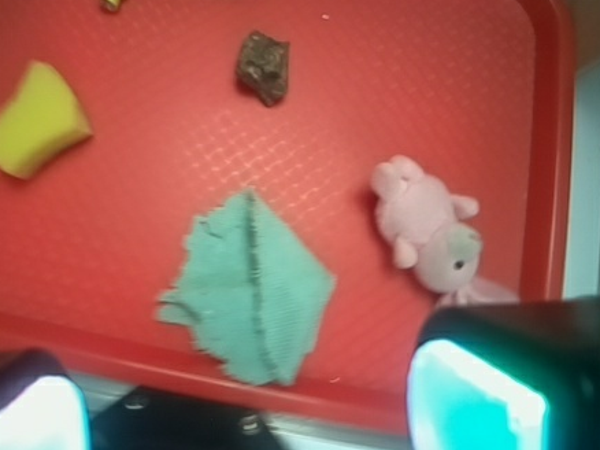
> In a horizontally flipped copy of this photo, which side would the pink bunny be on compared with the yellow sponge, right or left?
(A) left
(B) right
A
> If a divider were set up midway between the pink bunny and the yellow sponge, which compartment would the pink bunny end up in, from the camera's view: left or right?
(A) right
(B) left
A
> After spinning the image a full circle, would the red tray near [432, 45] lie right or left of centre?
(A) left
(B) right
B
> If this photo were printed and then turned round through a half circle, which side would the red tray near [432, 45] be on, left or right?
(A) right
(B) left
B
